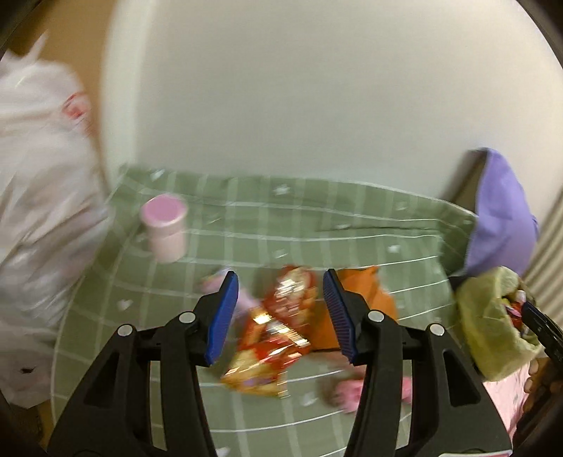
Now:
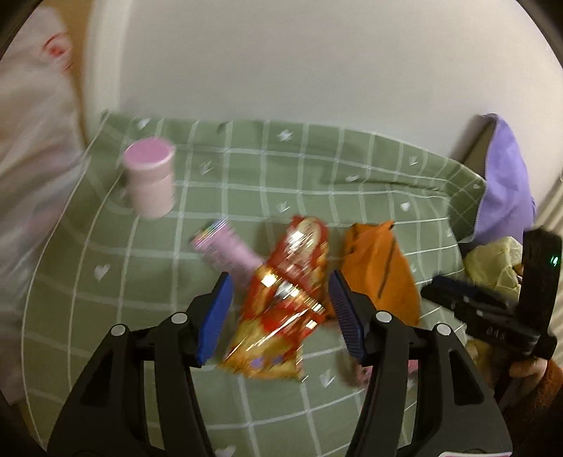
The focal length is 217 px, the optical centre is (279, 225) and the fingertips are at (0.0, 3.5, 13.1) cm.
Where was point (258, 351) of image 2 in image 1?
[250, 373]
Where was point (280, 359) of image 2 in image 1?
[268, 381]
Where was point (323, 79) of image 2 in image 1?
[317, 137]
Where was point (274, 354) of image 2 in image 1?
[263, 377]
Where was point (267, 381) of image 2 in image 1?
[257, 398]
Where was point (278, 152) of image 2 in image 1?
[277, 204]
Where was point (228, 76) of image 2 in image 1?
[232, 137]
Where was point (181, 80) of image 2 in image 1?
[190, 139]
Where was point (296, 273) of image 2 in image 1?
[285, 314]
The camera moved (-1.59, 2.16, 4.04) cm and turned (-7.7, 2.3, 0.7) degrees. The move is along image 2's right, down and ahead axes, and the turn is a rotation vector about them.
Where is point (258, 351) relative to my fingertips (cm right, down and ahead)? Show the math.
Match in image 1: (250, 373)
Lens distortion: too large to triangulate
Depth by eye ≈ 12.6 cm
Right of the camera ≈ -1.4 cm
Down from the camera ≈ 8.4 cm
Offset = (right, down, depth) − fingertips = (-1.4, 8.4, 12.6) − (0.0, 3.5, 13.1) = (-1.4, 4.9, -0.5) cm
Between the fingers? no
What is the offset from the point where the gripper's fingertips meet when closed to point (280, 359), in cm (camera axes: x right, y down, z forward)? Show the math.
Match in image 1: (268, 381)
Lens distortion: too large to triangulate
Depth by eye ≈ 12.6 cm
Right of the camera ≈ 0.1 cm
Down from the camera ≈ 9.0 cm
Offset = (right, down, depth) − fingertips = (0.1, 9.0, 12.6) − (0.0, 3.5, 13.1) = (0.1, 5.5, -0.5) cm
Between the fingers? no
